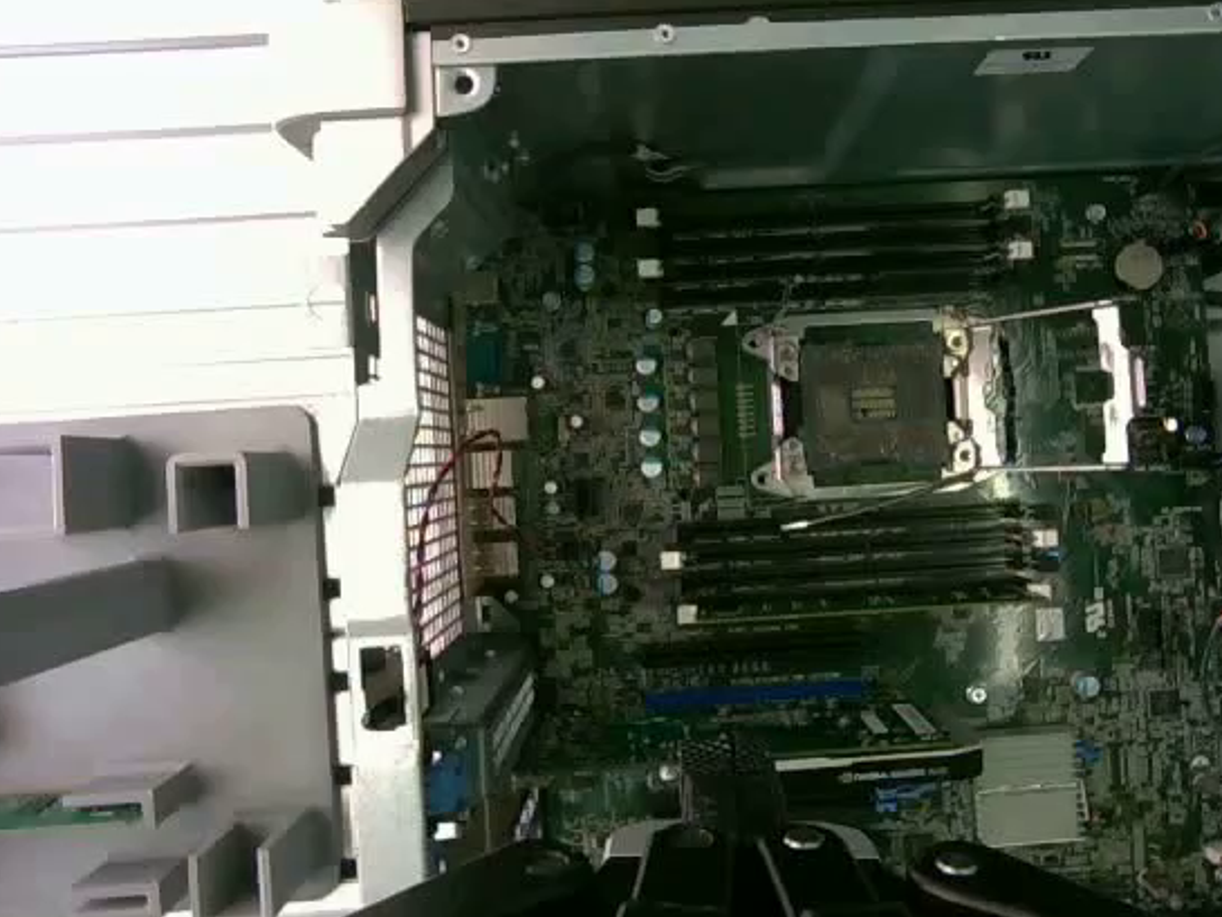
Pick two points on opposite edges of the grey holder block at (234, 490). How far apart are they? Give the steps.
Real span ≈ 5.3 cm
Edge pixels: (169, 494), (304, 487)
Span in pixels = √((304 − 169)² + (494 − 487)²) = 135 px
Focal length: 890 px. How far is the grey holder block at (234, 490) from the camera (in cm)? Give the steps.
Depth = focal length × real span ÷ span in pixels = 890 × 5.3 ÷ 135 = 34.9 cm
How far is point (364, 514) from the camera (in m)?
0.21
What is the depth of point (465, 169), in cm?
24.4
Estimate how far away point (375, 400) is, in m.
0.23
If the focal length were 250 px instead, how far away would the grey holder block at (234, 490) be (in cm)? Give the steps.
Depth = focal length × real span ÷ span in pixels = 250 × 5.3 ÷ 135 = 9.8 cm
